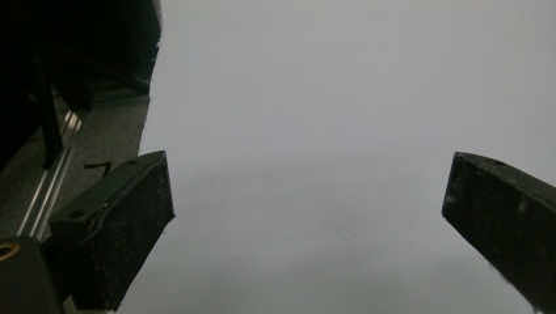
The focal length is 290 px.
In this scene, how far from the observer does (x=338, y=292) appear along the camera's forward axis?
12.6cm

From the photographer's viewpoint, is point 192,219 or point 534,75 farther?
point 534,75

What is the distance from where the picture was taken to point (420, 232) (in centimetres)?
14.0

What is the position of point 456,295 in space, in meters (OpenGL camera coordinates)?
(0.077, -0.060, -0.122)

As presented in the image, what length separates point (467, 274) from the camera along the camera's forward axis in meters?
0.126

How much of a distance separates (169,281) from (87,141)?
4.168ft

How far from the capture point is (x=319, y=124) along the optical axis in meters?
0.194

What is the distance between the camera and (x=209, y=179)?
0.170 m

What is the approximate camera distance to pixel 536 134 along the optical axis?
0.173 metres

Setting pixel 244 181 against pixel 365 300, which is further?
pixel 244 181

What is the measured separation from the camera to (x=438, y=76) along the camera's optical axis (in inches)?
8.64

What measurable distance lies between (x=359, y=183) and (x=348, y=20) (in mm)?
202

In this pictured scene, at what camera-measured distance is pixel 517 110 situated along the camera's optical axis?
188 mm

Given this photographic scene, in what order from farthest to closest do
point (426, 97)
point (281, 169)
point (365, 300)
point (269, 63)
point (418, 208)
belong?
point (269, 63) > point (426, 97) > point (281, 169) > point (418, 208) > point (365, 300)

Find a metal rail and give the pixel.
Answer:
(47, 190)

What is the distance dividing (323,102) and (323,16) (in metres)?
0.141

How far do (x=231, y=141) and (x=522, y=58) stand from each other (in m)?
0.240

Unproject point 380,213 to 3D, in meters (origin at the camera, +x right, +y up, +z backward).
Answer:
(0.054, -0.030, -0.148)
